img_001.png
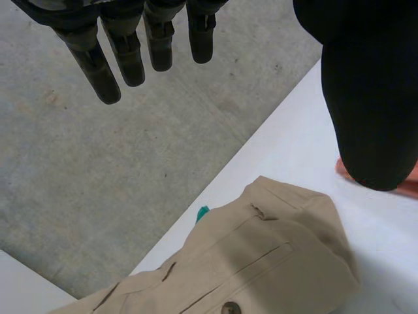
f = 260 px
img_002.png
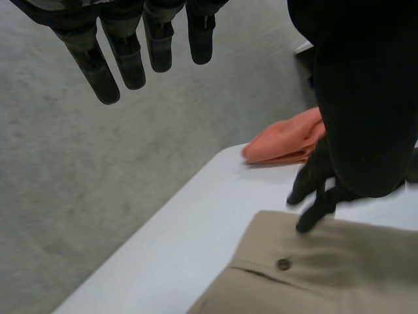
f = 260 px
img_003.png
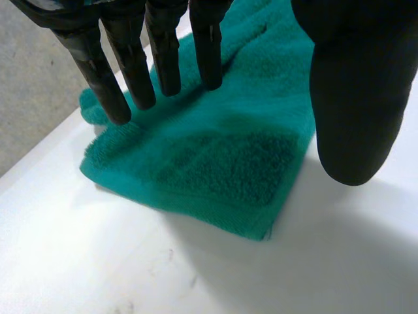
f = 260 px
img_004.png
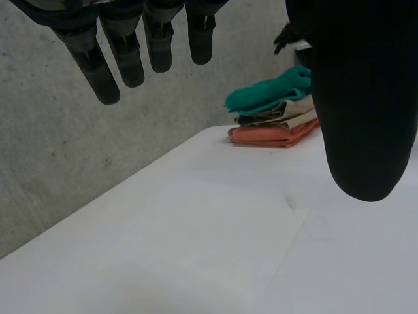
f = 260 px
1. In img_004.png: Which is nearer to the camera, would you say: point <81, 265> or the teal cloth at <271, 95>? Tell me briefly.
Depth-wise, of point <81, 265> and the teal cloth at <271, 95>, the nearer is point <81, 265>.
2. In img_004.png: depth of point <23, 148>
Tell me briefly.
The distance between the lens and point <23, 148> is 563 mm.
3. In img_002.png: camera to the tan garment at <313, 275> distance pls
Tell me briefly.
The tan garment at <313, 275> appears at a camera distance of 306 mm.
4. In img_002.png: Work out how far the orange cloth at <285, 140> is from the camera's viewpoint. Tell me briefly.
The orange cloth at <285, 140> appears at a camera distance of 580 mm.
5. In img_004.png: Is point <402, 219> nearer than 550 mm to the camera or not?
Yes
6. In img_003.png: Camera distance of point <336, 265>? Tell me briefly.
From the lens, point <336, 265> is about 100 mm away.
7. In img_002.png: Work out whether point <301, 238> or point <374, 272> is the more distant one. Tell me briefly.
For point <301, 238> versus point <374, 272>, the deeper object is point <301, 238>.
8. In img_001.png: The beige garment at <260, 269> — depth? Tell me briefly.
From the lens, the beige garment at <260, 269> is about 208 mm away.
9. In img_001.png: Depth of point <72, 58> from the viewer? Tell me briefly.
Point <72, 58> appears at a camera distance of 573 mm.
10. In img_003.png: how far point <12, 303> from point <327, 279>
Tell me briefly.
The actual distance between point <12, 303> and point <327, 279> is close to 230 mm.
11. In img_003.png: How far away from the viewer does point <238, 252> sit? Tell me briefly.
The camera sees point <238, 252> at a depth of 123 mm.
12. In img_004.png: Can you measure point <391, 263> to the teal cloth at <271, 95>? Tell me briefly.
The estimated distance from the teal cloth at <271, 95> to point <391, 263> is 453 mm.
